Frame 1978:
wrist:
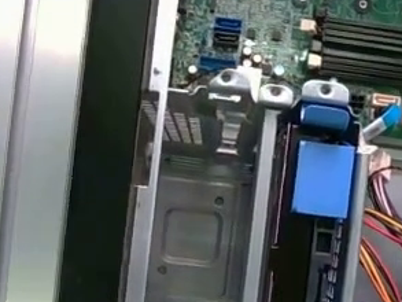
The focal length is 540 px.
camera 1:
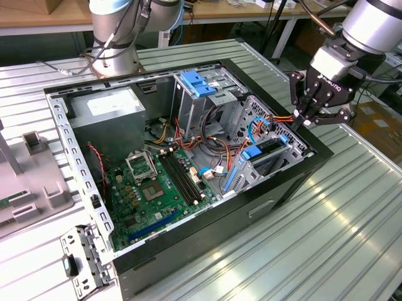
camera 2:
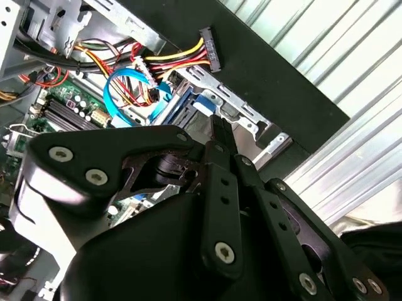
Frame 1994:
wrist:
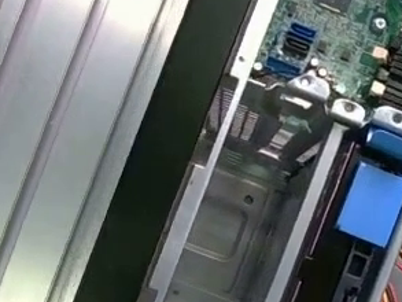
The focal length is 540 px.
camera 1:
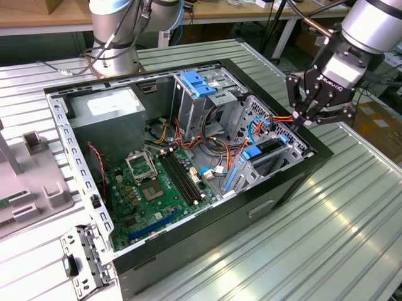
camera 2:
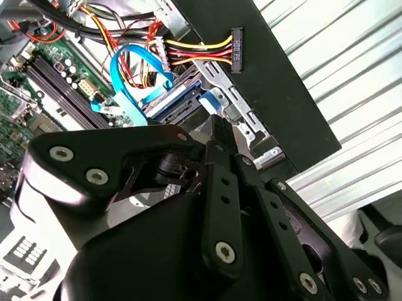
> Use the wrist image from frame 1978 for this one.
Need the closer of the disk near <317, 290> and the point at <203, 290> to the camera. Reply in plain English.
The disk near <317, 290> is nearer.
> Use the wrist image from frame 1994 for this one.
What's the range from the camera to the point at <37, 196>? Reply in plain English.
Around 360 mm.
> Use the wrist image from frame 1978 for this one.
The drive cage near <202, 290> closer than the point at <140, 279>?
nope
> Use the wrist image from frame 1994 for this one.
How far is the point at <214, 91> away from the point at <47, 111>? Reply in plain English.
Around 211 mm.
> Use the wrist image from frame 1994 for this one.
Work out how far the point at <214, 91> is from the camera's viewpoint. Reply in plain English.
About 183 mm.
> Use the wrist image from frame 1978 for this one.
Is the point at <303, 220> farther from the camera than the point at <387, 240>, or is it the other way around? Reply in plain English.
Probably the point at <387, 240>.
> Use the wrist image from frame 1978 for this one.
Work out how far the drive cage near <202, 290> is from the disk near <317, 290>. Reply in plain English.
I'd say 160 mm.
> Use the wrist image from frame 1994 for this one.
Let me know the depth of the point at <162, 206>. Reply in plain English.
I'd say 179 mm.
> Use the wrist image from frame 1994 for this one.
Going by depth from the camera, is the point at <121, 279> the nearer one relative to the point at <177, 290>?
yep
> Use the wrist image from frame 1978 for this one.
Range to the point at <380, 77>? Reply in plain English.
Roughly 342 mm.
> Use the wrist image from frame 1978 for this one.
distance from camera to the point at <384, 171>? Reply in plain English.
332 mm from the camera.
